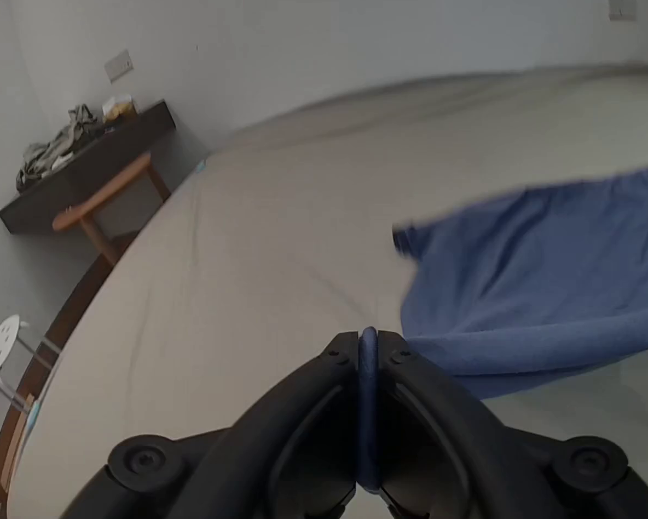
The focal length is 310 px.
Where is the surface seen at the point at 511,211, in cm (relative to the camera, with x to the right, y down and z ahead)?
(26.1, -5.9, 37.7)

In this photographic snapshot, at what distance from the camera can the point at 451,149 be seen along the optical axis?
0.58 meters

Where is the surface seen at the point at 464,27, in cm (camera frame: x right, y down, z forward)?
(47.9, -79.9, 79.1)

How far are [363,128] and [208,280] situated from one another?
57.1cm

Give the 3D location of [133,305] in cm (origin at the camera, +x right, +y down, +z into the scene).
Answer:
(-36.2, 10.0, 52.8)

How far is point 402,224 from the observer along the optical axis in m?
0.45

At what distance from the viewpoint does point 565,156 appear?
1.423 ft

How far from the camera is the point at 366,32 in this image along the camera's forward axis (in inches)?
34.38

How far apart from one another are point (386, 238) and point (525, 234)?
0.20 metres

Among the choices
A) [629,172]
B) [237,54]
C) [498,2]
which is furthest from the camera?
[237,54]

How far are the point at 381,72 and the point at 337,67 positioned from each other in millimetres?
166

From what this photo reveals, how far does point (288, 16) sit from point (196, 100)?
1.739 feet

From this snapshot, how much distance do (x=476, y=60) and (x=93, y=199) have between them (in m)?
1.40

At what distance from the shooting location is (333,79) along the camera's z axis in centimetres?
101.8

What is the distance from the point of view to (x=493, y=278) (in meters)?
0.33

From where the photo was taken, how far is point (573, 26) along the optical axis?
666mm

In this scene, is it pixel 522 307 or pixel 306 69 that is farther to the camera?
pixel 306 69

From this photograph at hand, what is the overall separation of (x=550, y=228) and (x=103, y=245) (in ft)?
3.62

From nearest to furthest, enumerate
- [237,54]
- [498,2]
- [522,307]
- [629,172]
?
1. [522,307]
2. [629,172]
3. [498,2]
4. [237,54]

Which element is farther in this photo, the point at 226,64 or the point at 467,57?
the point at 226,64

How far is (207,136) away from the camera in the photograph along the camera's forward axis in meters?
1.26

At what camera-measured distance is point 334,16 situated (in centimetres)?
84.8
